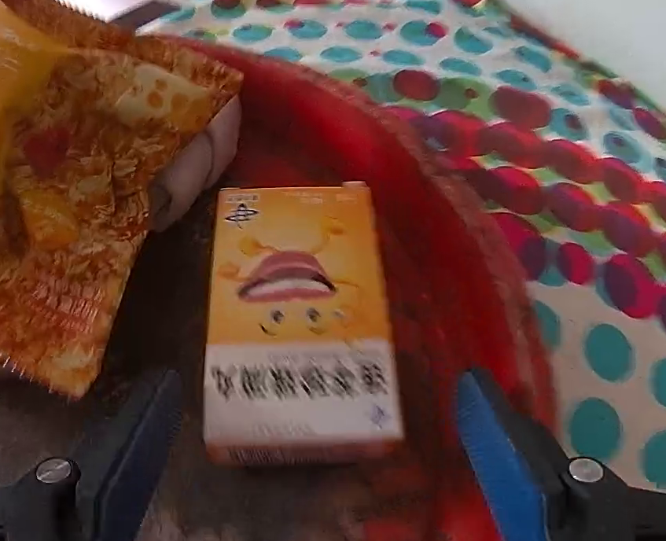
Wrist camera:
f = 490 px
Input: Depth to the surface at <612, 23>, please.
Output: approximately 0.249 meters
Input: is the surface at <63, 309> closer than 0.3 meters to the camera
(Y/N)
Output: Y
